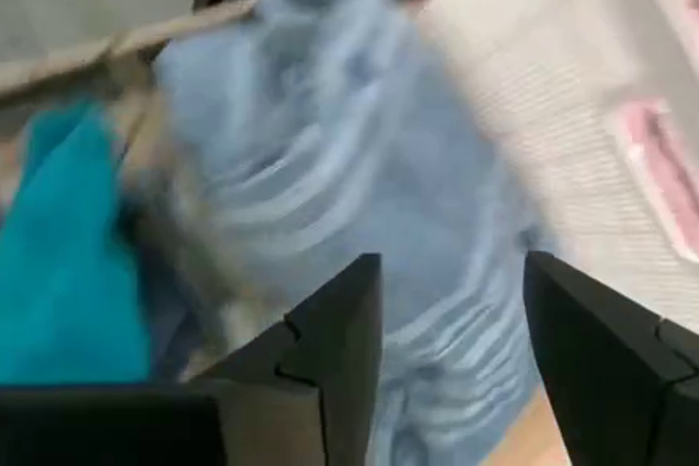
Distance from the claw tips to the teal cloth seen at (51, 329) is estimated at 7 in.
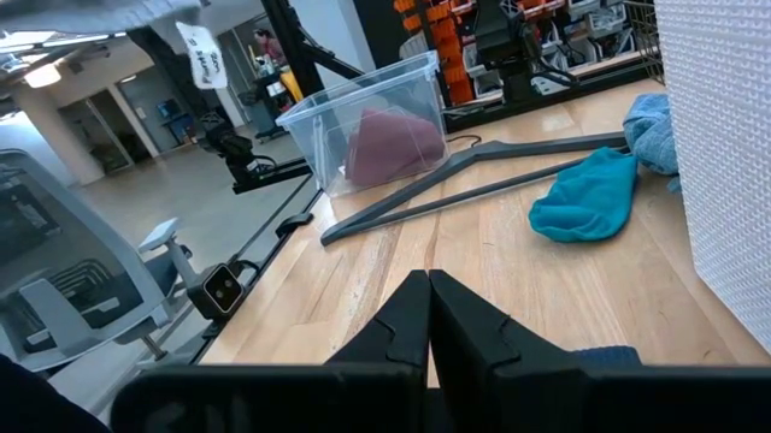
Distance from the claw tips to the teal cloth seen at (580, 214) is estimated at 11 in.
